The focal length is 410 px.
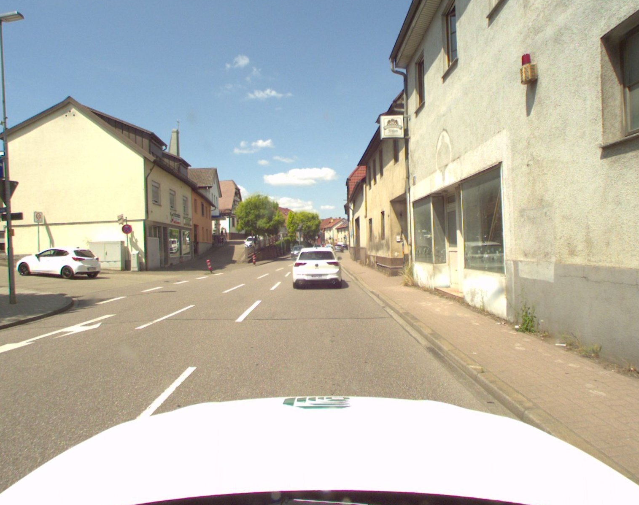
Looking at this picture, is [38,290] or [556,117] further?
[38,290]

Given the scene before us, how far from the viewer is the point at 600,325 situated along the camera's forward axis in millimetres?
4588

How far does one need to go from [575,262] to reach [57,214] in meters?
27.9

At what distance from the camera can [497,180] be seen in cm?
702

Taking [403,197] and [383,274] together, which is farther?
[383,274]

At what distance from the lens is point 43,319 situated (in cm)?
984

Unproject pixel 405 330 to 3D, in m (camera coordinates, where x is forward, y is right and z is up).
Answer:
(7.26, 1.51, -1.34)

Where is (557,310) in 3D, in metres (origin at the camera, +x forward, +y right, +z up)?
(5.35, 3.06, -0.73)

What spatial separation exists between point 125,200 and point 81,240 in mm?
3773

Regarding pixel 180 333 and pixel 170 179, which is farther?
pixel 170 179

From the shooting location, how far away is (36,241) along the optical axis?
25.1 meters

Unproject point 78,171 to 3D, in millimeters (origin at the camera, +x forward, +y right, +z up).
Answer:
(24871, -14981, 4955)

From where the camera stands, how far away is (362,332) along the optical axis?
287 inches

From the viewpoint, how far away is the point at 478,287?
7.96 m

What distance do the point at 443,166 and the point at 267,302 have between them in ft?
18.2

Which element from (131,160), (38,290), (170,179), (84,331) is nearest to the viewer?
(84,331)

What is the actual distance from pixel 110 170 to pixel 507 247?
24.6m

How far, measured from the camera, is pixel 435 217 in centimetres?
1291

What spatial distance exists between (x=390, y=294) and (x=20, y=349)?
8.32 metres

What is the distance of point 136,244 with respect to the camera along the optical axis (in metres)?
24.9

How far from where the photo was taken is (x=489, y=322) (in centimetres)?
672

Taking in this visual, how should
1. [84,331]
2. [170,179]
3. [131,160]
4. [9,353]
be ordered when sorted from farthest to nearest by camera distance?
[170,179] → [131,160] → [84,331] → [9,353]

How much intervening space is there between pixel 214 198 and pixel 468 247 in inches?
2023
